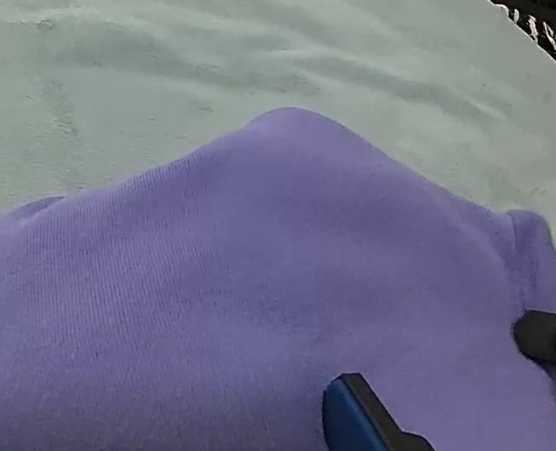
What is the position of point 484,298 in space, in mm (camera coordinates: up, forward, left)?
(-26, 187, -79)

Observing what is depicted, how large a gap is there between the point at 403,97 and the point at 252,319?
25.7 cm

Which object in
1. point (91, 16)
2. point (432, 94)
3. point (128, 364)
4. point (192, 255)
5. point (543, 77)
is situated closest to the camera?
point (128, 364)

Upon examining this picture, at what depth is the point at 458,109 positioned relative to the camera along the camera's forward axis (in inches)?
14.32

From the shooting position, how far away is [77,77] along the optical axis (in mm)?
274

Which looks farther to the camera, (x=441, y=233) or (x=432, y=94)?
(x=432, y=94)

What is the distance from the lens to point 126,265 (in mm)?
136

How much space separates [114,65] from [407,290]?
0.705ft

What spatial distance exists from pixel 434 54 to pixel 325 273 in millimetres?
317

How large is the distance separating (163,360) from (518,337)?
140 mm

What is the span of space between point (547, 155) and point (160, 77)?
0.293m

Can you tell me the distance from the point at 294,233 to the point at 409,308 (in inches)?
1.78

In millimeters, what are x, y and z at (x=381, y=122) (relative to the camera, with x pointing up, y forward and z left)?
(64, 324, -67)

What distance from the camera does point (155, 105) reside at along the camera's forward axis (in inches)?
10.87

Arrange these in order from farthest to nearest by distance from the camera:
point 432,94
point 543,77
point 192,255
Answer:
point 543,77 > point 432,94 > point 192,255

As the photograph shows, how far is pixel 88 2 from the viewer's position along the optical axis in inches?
12.72

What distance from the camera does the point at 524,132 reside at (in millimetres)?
377

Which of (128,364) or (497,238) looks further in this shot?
(497,238)

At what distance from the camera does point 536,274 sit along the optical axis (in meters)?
0.210

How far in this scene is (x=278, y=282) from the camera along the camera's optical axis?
0.148m

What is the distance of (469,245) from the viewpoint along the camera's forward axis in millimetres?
197

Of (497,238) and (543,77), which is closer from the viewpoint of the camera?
(497,238)

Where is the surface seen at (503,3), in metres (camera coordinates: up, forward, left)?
(0.350, 0.746, -0.387)
